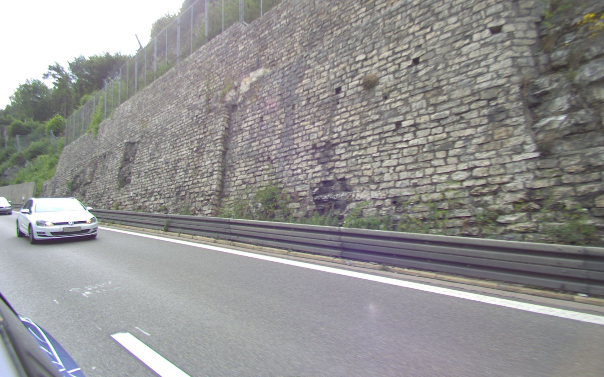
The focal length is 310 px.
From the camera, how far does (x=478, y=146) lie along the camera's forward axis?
6.33 m

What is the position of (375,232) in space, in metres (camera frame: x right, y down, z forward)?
(1.58, 0.89, 6.32)

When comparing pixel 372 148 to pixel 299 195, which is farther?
pixel 299 195

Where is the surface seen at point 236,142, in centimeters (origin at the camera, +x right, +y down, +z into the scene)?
(-227, -164, 1178)

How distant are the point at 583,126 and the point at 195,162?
11592 mm

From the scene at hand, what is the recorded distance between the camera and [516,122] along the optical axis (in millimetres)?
5959

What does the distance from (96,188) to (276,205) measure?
16.3m

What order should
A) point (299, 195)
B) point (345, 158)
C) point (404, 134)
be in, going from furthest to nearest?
point (299, 195) > point (345, 158) > point (404, 134)

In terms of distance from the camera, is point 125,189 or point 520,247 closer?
point 520,247

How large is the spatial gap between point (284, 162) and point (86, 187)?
18.1 metres

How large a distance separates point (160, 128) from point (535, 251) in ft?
51.5

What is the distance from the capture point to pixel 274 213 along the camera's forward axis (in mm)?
9591

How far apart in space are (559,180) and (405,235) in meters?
2.70

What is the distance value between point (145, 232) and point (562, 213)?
13270 millimetres

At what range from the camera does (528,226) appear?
5.50 m

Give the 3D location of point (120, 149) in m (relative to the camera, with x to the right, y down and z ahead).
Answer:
(-10.67, -2.22, 18.91)

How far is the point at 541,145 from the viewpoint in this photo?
5.67 meters

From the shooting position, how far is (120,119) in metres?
22.2

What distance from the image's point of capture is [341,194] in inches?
322

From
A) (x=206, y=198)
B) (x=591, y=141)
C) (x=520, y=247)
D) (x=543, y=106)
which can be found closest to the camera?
(x=520, y=247)

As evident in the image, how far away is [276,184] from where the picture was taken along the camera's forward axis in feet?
31.6

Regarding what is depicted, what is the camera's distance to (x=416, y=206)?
6.87 m

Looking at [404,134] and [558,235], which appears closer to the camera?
[558,235]
